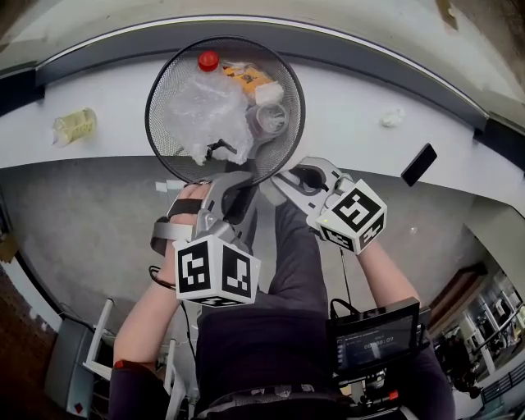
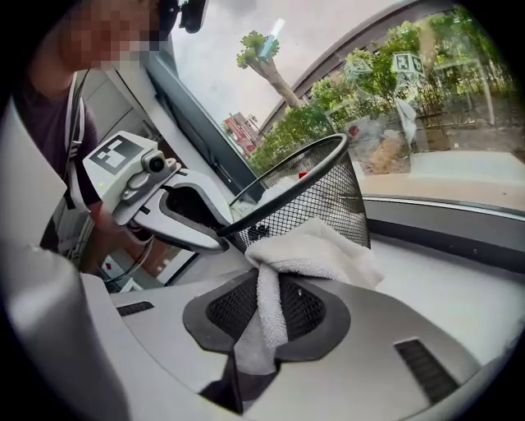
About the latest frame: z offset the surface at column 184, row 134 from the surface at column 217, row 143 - 58.2cm.
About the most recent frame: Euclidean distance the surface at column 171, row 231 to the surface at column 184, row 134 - 175.1cm.
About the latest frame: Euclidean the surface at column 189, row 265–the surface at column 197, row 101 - 285.8cm.
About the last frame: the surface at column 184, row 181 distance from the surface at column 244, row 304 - 14.1cm.
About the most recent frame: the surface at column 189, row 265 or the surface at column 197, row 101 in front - The surface at column 197, row 101.
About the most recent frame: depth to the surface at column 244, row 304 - 7.9cm.
